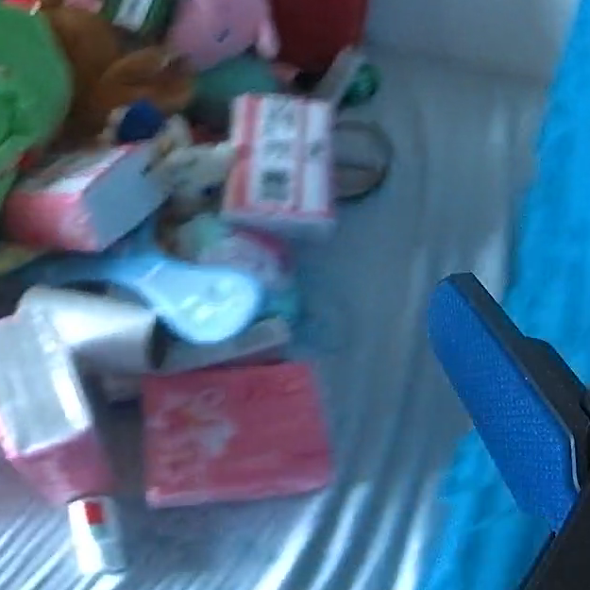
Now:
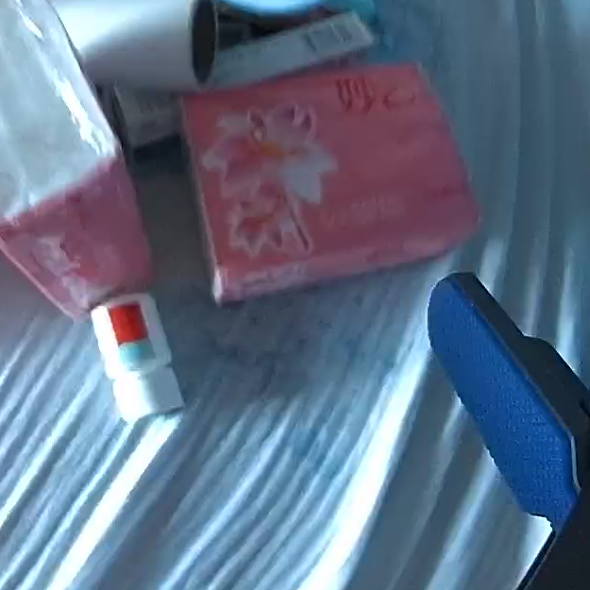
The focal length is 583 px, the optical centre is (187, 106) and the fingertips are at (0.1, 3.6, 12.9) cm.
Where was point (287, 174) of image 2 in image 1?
[203, 435]
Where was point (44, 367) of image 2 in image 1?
[35, 534]
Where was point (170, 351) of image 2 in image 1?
[121, 533]
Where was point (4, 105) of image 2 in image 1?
[26, 388]
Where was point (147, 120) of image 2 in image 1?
[119, 386]
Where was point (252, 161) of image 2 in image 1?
[182, 425]
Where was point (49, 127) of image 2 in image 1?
[52, 407]
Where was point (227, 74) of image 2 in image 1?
[176, 361]
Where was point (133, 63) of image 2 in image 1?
[110, 359]
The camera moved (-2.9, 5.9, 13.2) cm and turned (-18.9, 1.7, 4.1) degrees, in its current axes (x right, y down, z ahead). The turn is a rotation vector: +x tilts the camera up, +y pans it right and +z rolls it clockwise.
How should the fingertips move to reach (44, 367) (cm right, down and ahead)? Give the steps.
Same point in image 1: (35, 534)
Lens distortion: too large to triangulate
Estimated depth: about 23.1 cm
Right of the camera: about -6.2 cm
Down from the camera: about 11.4 cm
Offset = (right, down, depth) - fingertips = (-6.2, 11.4, 23.1) - (0.1, 3.6, 12.9) = (-6.3, 7.8, 10.2) cm
Between the fingers? no
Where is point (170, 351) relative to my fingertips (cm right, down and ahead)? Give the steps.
Same point in image 1: (121, 533)
Lens distortion: too large to triangulate
Estimated depth: about 23.5 cm
Right of the camera: about -0.7 cm
Down from the camera: about 10.6 cm
Offset = (right, down, depth) - fingertips = (-0.7, 10.6, 23.5) - (0.1, 3.6, 12.9) = (-0.8, 7.0, 10.6) cm
Between the fingers? no
